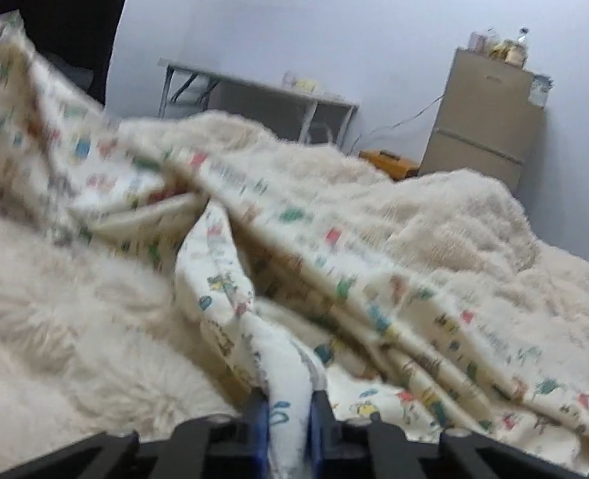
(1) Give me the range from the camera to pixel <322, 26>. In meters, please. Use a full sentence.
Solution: The distance between the lens and pixel <322, 26> is 2.28 m.
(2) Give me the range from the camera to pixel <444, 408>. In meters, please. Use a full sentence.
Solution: The distance between the lens and pixel <444, 408> is 0.23 m.
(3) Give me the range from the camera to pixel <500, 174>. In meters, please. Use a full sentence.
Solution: The distance between the lens and pixel <500, 174> is 1.57 m.
